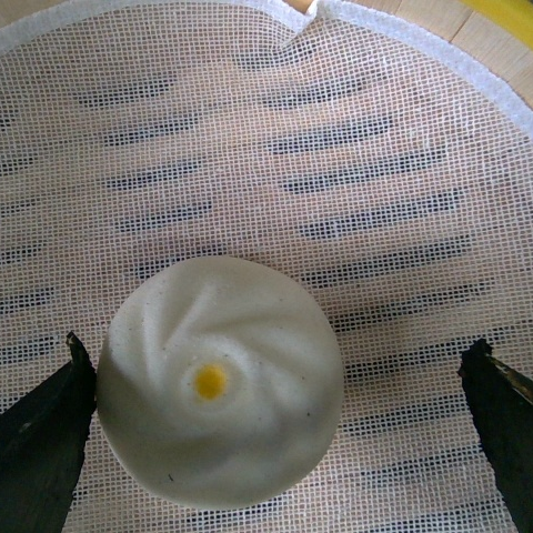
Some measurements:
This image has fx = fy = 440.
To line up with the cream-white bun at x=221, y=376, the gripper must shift left.
